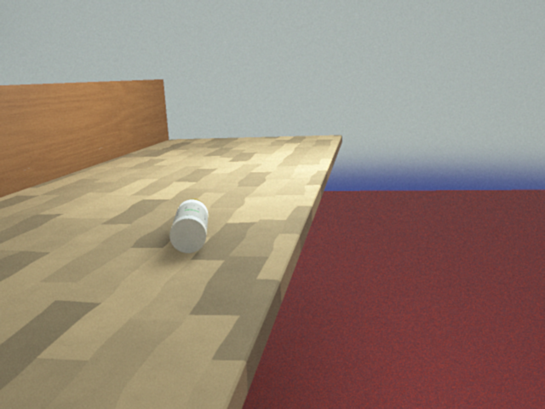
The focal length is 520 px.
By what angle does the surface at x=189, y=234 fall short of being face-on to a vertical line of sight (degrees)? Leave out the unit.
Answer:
90
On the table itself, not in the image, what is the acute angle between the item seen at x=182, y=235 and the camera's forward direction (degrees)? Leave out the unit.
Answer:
5
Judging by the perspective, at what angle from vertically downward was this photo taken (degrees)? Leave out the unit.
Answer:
76
